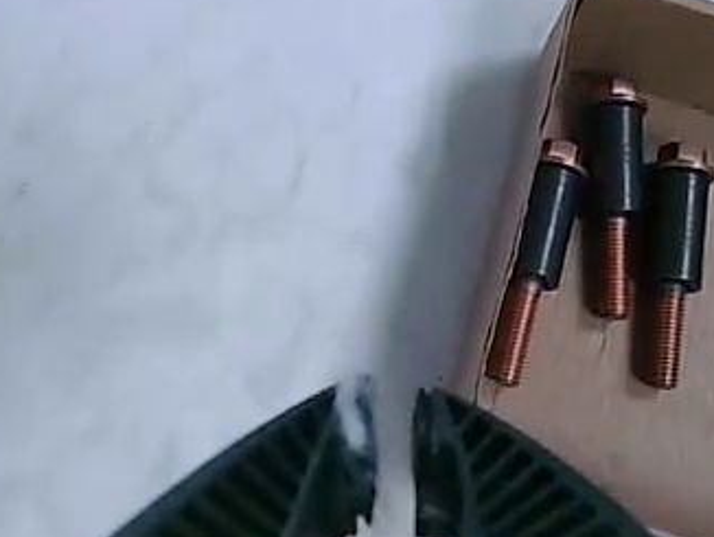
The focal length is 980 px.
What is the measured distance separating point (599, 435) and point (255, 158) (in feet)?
0.430

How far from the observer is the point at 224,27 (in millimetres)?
314

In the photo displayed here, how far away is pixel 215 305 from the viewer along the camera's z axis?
0.290m

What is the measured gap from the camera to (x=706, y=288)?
0.293m

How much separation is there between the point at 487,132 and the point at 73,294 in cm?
13.3

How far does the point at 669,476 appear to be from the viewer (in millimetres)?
279

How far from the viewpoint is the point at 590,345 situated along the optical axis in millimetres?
288

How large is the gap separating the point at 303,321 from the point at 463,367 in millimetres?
50

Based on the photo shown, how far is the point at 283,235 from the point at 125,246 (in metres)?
0.045

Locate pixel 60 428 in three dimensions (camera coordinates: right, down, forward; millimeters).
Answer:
(-80, 43, 277)

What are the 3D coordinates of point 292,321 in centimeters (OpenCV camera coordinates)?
(-1.9, 1.5, 29.0)

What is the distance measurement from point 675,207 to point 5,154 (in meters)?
0.197

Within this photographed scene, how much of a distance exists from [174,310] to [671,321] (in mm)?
144

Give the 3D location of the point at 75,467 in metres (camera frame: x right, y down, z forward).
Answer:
(-0.075, 0.053, 0.275)

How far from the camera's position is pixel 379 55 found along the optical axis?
0.315 metres

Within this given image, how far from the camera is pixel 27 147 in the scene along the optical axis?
0.299 m

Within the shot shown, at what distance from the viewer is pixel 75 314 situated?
28.6 centimetres

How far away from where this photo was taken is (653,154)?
12.06 inches
